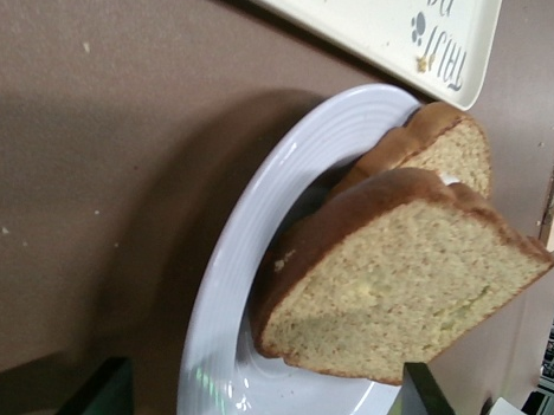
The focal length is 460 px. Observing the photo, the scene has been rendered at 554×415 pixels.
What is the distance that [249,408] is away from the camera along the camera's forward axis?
0.20 m

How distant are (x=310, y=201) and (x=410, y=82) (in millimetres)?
110

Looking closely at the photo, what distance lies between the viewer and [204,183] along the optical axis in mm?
180

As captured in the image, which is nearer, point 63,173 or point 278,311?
point 63,173

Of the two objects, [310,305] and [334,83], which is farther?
[334,83]

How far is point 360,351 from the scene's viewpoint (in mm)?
219

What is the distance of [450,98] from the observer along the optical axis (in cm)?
32.1

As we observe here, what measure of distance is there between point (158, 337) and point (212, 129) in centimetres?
8.3

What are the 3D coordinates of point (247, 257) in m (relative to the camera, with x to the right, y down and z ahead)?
(-0.010, 0.018, 0.163)

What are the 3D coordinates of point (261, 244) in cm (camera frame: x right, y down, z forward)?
(-0.6, 1.3, 16.8)

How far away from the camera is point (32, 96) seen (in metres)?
0.13

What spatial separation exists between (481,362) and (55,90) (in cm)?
66.8

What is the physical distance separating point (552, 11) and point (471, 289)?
18.98 inches

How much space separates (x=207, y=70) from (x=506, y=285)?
0.18 meters

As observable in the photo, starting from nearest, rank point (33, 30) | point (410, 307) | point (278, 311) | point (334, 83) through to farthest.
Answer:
point (33, 30)
point (278, 311)
point (410, 307)
point (334, 83)

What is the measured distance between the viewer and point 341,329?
19.9cm

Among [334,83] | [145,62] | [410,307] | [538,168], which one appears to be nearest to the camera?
[145,62]

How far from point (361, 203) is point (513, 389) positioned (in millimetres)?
995

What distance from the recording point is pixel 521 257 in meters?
0.21

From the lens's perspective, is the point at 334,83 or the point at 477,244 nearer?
the point at 477,244

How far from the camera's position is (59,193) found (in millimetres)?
138

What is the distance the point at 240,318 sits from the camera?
184 mm

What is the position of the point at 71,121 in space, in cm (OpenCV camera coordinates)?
(-6.0, -2.5, 13.7)
